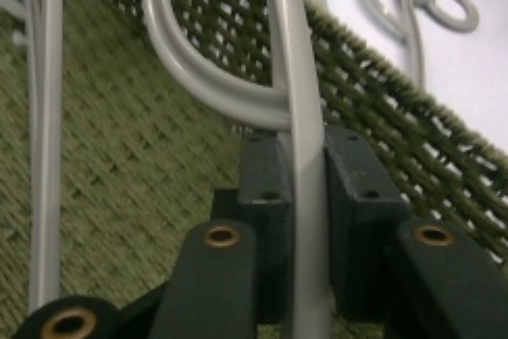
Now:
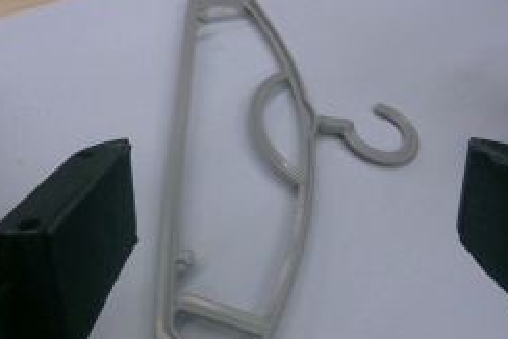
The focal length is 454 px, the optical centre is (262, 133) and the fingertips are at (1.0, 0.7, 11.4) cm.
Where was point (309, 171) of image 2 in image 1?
[414, 27]
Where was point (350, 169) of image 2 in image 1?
[435, 31]
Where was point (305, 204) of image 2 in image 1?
[416, 49]
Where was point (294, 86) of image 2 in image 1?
out of view
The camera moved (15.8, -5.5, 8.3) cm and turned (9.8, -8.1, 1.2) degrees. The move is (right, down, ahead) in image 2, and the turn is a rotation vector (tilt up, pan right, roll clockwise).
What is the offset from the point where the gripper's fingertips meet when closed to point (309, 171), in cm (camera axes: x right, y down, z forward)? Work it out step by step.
Match in image 1: (414, 27)
Lens distortion: small
Without the rotation = (414, 27) rotated by (-9.8, 8.1, -1.2) degrees = (483, 99)
Parallax in x = 483 - 309 = 174 px
Pixels from centre = 483 - 262 = 221 px
Depth = (focal length · move right - pixels from centre · move ahead) / parallax = (454 · 15.8 - 221 · 8.3) / 174 = (7173.2 - 1834.3) / 174 = 5338.9 / 174 = 30.7 cm
Right of the camera = (x - centre x) · depth / focal length = (309 - 262) · 30.7 / 454 = 3.2 cm
Down from the camera = (y - centre y) · depth / focal length = (171 - 133) · 30.7 / 454 = 2.6 cm
Offset = (right, down, depth) - fingertips = (3.2, 2.6, 30.7) - (1.0, 0.7, 11.4) = (2.2, 1.9, 19.3) cm
Between the fingers? no
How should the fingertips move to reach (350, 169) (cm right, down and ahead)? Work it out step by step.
Match in image 1: (435, 31)
Lens distortion: small
Without the rotation = (435, 31) rotated by (-9.8, 8.1, -1.2) degrees = (506, 102)
Parallax in x = 506 - 350 = 156 px
Pixels from centre = 506 - 262 = 244 px
Depth = (focal length · move right - pixels from centre · move ahead) / parallax = (454 · 15.8 - 244 · 8.3) / 156 = (7173.2 - 2025.2) / 156 = 5148 / 156 = 33.0 cm
Right of the camera = (x - centre x) · depth / focal length = (350 - 262) · 33.0 / 454 = 6.4 cm
Down from the camera = (y - centre y) · depth / focal length = (169 - 133) · 33.0 / 454 = 2.6 cm
Offset = (right, down, depth) - fingertips = (6.4, 2.6, 33.0) - (1.0, 0.7, 11.4) = (5.4, 1.9, 21.6) cm
Between the fingers? no
